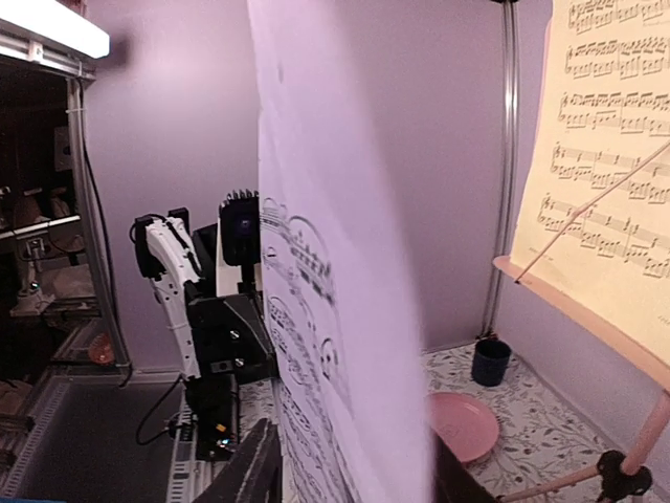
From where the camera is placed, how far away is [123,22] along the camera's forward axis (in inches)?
21.70

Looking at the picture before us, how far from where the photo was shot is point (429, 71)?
0.741m

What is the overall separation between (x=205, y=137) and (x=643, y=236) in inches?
28.53

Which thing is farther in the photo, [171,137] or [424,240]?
[424,240]

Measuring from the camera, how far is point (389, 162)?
79.1 centimetres

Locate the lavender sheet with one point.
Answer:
[335, 263]

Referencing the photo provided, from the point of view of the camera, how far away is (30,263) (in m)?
0.695

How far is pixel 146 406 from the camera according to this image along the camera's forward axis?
0.678 m

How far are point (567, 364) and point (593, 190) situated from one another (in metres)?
0.649

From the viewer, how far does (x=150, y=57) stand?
1.948 ft

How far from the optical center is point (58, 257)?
724 millimetres

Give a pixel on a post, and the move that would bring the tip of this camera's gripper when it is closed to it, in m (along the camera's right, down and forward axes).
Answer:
(89, 210), offset (-0.540, -0.138, 0.554)

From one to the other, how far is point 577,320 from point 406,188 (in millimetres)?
638

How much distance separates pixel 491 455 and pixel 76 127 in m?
1.060

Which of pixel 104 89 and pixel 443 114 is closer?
pixel 104 89

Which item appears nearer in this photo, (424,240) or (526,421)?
(526,421)

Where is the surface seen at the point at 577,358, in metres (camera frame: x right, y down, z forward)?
(0.546, 0.248, 0.658)

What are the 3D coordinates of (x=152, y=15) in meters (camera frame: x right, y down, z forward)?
(-0.384, -0.487, 0.564)

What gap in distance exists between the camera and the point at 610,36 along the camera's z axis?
190 millimetres
